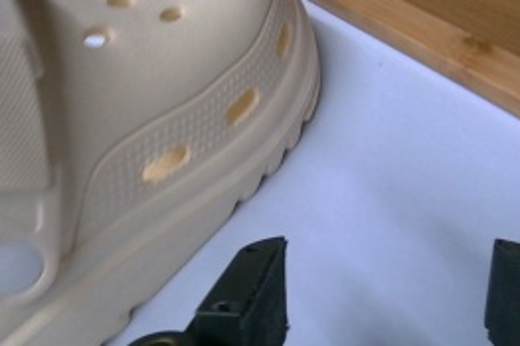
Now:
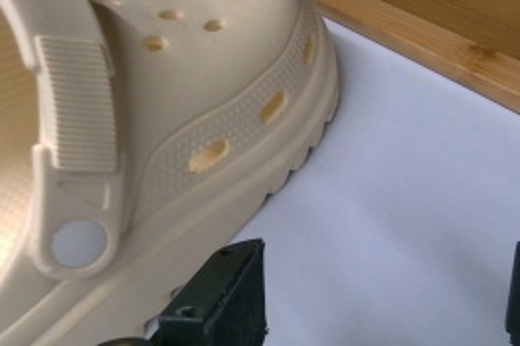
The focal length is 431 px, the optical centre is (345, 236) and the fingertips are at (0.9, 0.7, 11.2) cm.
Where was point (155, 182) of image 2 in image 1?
[101, 196]
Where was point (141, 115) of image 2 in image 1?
[80, 121]
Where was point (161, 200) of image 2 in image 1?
[110, 215]
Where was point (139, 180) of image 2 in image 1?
[82, 195]
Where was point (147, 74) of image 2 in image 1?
[88, 72]
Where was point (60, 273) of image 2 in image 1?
out of view
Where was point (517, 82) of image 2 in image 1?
[514, 80]
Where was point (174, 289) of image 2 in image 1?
[134, 306]
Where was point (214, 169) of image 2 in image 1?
[173, 177]
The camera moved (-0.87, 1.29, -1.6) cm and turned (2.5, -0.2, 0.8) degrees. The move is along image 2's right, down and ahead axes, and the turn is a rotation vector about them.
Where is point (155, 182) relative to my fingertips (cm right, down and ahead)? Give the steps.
Same point in image 1: (101, 196)
Lens distortion: small
Corrected for the turn = (101, 196) rotated by (-2.5, 0.2, -0.8) degrees = (103, 218)
Parallax in x = 103 - 155 = -52 px
Pixels from centre = 103 - 345 = -242 px
Depth = (focal length * move right - pixels from centre * move ahead) / parallax = (431 * (-0.87) - (-242) * (-1.6)) / (-52) = (-374.97 - 387.2) / (-52) = -762.17 / (-52) = 14.7 cm
Right of the camera = (x - centre x) * depth / focal length = (155 - 345) * 14.7 / 431 = -6.5 cm
Down from the camera = (y - centre y) * depth / focal length = (182 - 236) * 14.7 / 431 = -1.8 cm
From the fingertips = (right, down, depth) - fingertips = (-6.5, -1.8, 14.7) - (0.9, 0.7, 11.2) = (-7.4, -2.5, 3.5) cm
Would the fingertips close on that exact spot? no
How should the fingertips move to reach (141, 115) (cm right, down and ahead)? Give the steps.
Same point in image 1: (80, 121)
Lens distortion: small
Corrected for the turn = (80, 121) rotated by (-2.5, 0.2, -0.8) degrees = (83, 145)
Parallax in x = 83 - 141 = -58 px
Pixels from centre = 83 - 345 = -262 px
Depth = (focal length * move right - pixels from centre * move ahead) / parallax = (431 * (-0.87) - (-262) * (-1.6)) / (-58) = (-374.97 - 419.2) / (-58) = -794.17 / (-58) = 13.7 cm
Right of the camera = (x - centre x) * depth / focal length = (141 - 345) * 13.7 / 431 = -6.5 cm
Down from the camera = (y - centre y) * depth / focal length = (115 - 236) * 13.7 / 431 = -3.8 cm
From the fingertips = (right, down, depth) - fingertips = (-6.5, -3.8, 13.7) - (0.9, 0.7, 11.2) = (-7.4, -4.5, 2.5) cm
Would the fingertips close on that exact spot? no
